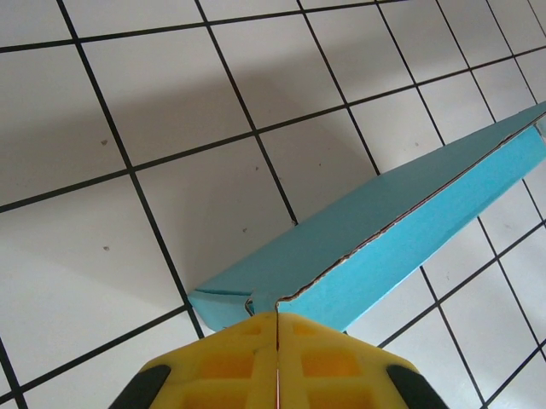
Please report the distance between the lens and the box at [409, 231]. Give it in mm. 139
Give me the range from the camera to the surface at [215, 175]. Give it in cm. 25
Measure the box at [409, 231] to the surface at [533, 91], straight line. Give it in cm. 45
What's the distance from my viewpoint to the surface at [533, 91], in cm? 44
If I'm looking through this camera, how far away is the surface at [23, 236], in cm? 20
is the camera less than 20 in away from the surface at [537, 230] Yes
